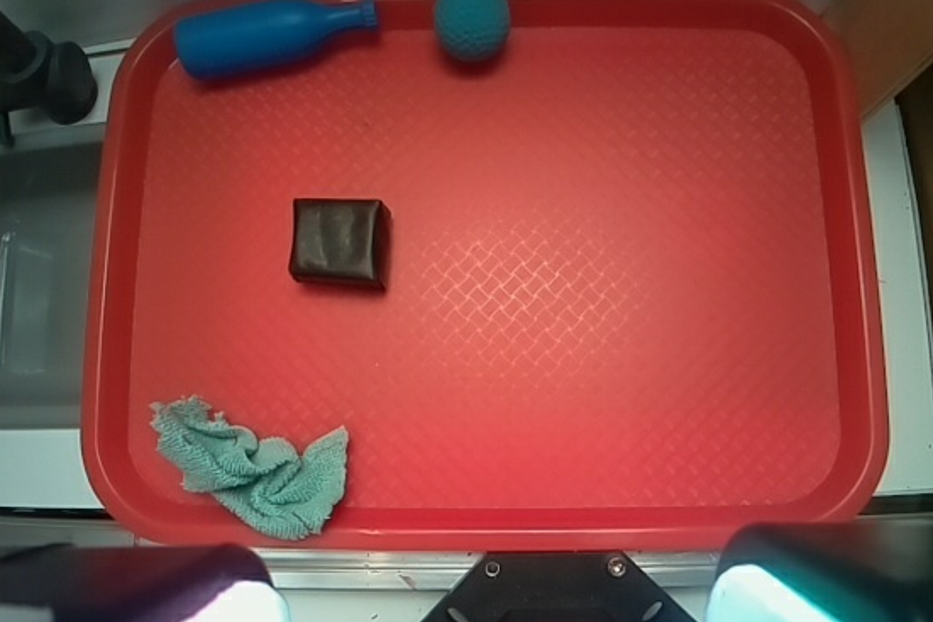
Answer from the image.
Query: If the blue ball at (469, 17) tows the pin at (264, 36) behind it, which way is the pair heading in the image, left or right?
Result: Right
Query: To grab the pin at (264, 36) from the side while staying clear of the blue ball at (469, 17), approach from its left or right side, camera's view?
Result: Left
